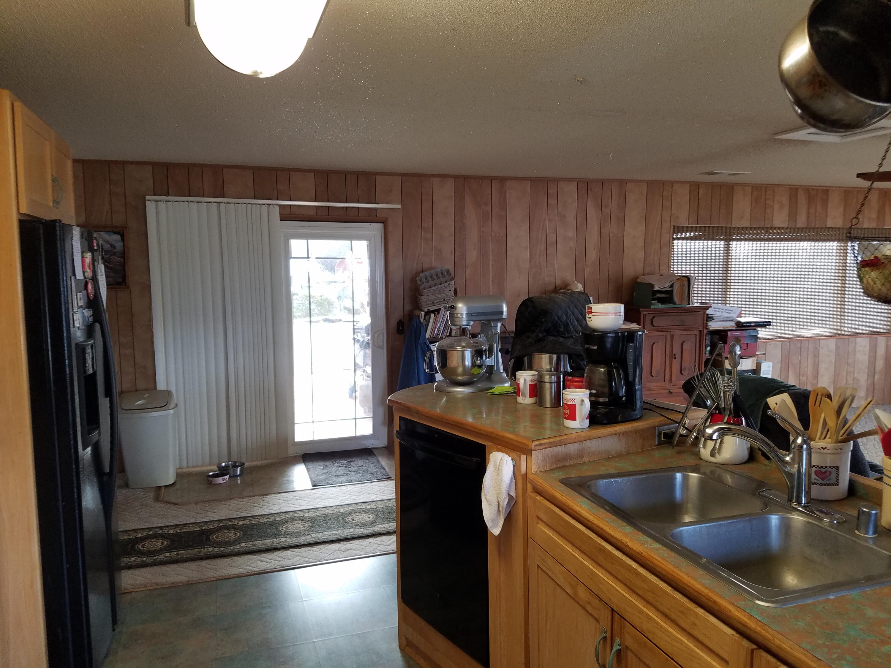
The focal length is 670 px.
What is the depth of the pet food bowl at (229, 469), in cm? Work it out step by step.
Edges: (216, 465), (245, 465)
Physical span ≈ 22.6 cm
Span in the image = 245 - 216 = 29 px
Depth = focal length * physical span / span in the image = 670 * 22.6 / 29 = 522.1 cm
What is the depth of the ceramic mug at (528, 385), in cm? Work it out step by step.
Edges: (526, 370), (526, 403)
Physical span ≈ 13.3 cm
Span in the image = 403 - 370 = 33 px
Depth = focal length * physical span / span in the image = 670 * 13.3 / 33 = 270.0 cm
